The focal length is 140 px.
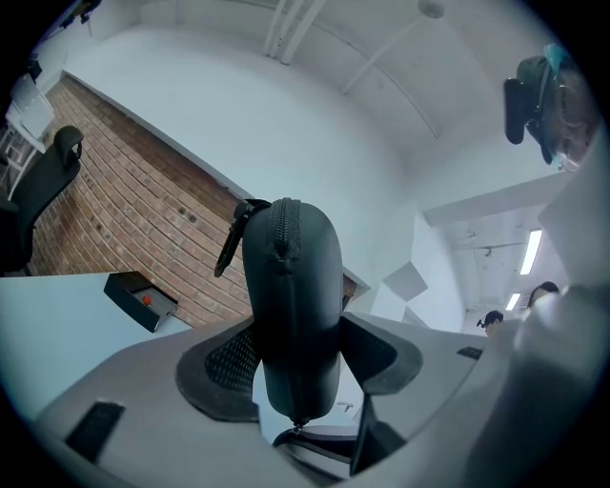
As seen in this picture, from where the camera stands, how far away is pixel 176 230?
57.3 cm

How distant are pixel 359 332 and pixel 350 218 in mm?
896

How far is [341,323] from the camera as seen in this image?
96 millimetres

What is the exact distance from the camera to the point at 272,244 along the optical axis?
7.7cm

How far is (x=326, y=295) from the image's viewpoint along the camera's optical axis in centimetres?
8.4

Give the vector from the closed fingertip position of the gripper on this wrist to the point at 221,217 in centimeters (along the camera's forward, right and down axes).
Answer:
(56.8, -42.6, -18.8)

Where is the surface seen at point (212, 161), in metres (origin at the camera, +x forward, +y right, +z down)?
(0.595, -0.456, -0.415)

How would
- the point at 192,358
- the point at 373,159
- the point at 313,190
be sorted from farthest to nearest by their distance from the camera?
1. the point at 373,159
2. the point at 313,190
3. the point at 192,358

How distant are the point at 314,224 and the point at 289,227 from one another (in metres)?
0.016

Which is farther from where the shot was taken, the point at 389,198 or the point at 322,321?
the point at 389,198

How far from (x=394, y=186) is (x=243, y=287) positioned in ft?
5.071

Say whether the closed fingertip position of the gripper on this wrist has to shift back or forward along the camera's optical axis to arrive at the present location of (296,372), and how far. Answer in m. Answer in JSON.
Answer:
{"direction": "back", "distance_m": 0.028}

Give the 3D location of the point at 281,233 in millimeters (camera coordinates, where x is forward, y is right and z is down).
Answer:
(77, -11, -6)

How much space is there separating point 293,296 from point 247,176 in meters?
0.745

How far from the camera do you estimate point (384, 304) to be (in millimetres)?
858

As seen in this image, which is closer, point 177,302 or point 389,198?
point 177,302

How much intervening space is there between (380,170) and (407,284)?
103.5 cm

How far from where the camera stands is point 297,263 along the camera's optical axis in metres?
0.077

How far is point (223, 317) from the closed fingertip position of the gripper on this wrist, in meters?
0.724

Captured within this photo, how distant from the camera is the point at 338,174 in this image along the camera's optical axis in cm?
92.8

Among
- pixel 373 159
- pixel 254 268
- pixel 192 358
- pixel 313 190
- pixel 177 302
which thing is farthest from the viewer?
pixel 373 159

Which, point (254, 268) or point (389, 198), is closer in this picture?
point (254, 268)

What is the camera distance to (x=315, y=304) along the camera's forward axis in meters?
0.080

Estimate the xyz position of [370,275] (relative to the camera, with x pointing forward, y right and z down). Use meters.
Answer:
(0.908, 0.456, 0.217)

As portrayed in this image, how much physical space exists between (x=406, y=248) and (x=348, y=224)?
43.1cm

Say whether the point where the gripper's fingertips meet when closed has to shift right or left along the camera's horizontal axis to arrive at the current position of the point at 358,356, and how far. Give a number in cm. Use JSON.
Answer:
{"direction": "right", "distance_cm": 2.9}

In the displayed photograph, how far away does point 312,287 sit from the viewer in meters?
0.079
